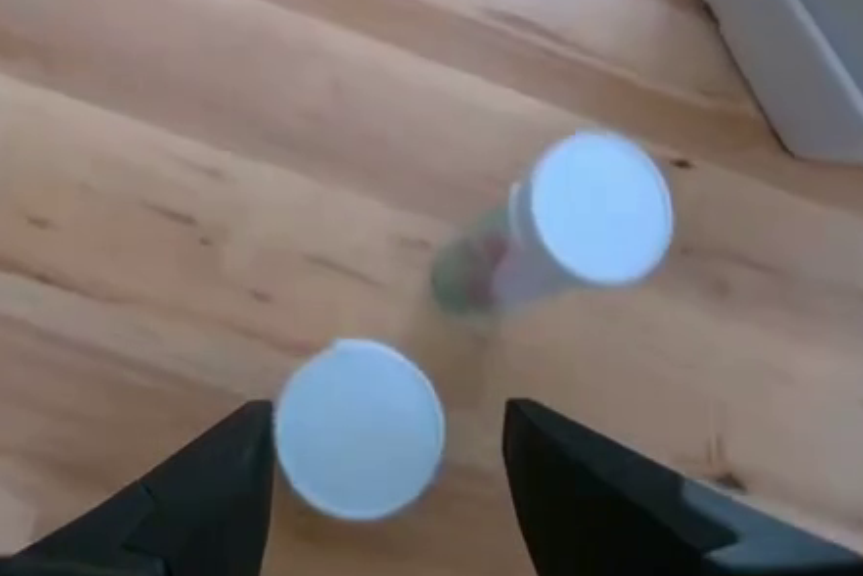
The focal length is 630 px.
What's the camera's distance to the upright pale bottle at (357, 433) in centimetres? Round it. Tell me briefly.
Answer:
Close to 10 centimeters.
